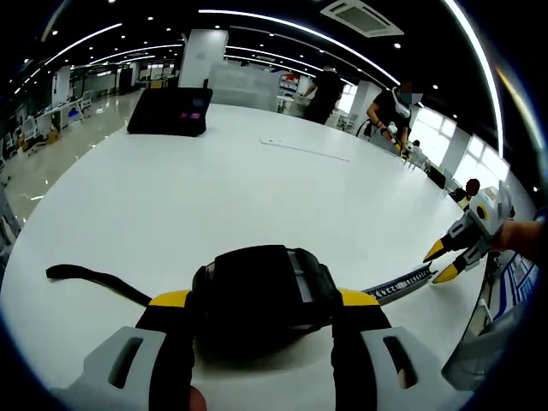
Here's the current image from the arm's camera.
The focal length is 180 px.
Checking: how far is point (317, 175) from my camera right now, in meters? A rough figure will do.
0.38 meters
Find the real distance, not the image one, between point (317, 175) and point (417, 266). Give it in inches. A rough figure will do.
11 inches
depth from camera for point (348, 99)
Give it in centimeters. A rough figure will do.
486 centimeters
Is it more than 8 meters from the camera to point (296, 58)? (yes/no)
No
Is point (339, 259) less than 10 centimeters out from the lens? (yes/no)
No
